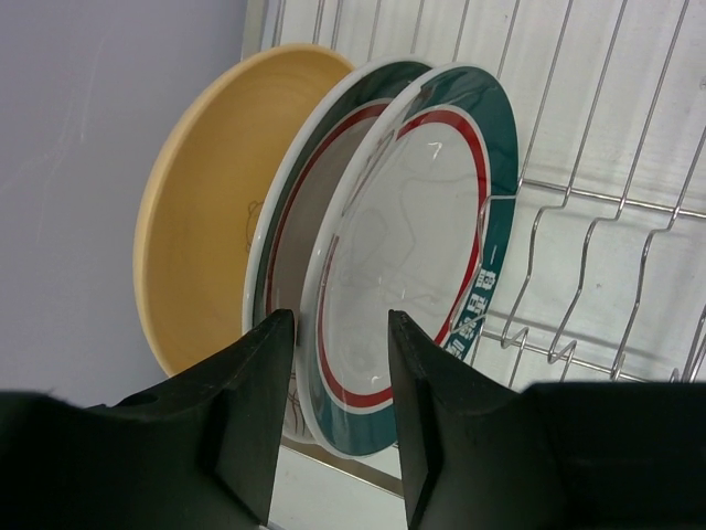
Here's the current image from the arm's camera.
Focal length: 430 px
How far is the point at 598,122 from where the picture was taken? Answer in cm. Answer in a sentence.
Answer:
It's about 27.7 centimeters away.
How far is the point at 295,263 from where the picture was taken? Answer in cm. Answer in a sentence.
Answer:
It's about 16.6 centimeters away.
How far is the point at 309,399 from where the picture was taken? Answer in cm. Answer in a sentence.
Answer:
It's about 16.2 centimeters away.
How far is the point at 20,274 from where the picture was taken? Answer in cm. Answer in a sentence.
Answer:
It's about 26.3 centimeters away.
How far is the point at 525,205 from where the picture was taken? Answer in cm. Answer in a sentence.
Answer:
It's about 30.0 centimeters away.
How far is the point at 279,39 from where the picture was taken? Answer in cm. Answer in a sentence.
Answer:
It's about 34.5 centimeters away.
